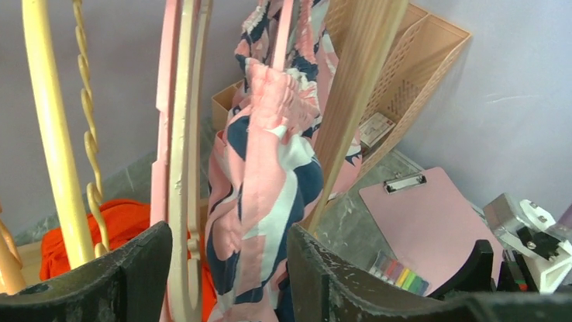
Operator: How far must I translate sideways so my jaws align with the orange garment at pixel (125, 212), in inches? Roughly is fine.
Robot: left: 7 inches
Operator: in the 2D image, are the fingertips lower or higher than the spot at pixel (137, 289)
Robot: higher
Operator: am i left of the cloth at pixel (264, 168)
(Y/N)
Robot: Y
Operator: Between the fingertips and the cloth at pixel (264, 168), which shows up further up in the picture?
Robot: the cloth at pixel (264, 168)
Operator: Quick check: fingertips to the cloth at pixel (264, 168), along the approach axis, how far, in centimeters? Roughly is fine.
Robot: 4 centimeters
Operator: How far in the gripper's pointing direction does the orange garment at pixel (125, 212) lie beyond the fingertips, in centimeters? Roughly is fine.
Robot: 23 centimeters
